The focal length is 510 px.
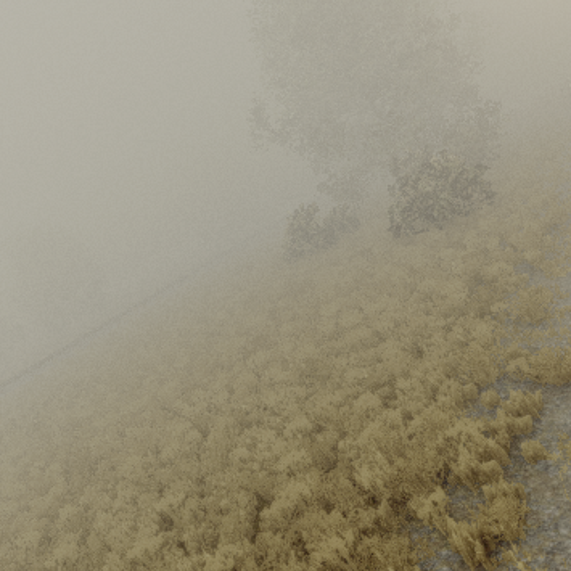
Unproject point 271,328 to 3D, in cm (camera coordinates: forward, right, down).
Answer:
(1798, -61, 149)

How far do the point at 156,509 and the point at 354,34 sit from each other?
29.5m

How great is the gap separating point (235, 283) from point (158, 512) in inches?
996

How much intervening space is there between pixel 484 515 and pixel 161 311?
31724 mm

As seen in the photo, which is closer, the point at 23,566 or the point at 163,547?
the point at 163,547

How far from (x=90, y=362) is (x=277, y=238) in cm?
2380

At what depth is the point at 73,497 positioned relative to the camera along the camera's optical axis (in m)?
12.2

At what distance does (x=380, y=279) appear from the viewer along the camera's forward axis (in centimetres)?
1874

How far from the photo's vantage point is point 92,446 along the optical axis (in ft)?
49.0

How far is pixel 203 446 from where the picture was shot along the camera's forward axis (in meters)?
11.9

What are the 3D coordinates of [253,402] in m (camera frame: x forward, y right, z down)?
(12.82, -0.87, 2.88)

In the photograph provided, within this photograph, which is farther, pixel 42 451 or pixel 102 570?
pixel 42 451

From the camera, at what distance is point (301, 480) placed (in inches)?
343

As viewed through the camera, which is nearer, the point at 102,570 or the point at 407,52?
the point at 102,570

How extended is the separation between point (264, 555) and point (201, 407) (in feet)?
23.5

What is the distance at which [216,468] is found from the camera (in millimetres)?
10227

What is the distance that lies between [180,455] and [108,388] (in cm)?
1038

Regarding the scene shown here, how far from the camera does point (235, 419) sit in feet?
39.6

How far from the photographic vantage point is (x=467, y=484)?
7.20 metres

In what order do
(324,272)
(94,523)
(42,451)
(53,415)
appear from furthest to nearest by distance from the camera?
1. (324,272)
2. (53,415)
3. (42,451)
4. (94,523)

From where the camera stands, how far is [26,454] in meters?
17.7

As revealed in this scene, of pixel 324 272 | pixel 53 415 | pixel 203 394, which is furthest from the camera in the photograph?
pixel 324 272

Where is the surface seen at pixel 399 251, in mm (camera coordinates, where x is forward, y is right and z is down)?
(21034, 4252, -1333)
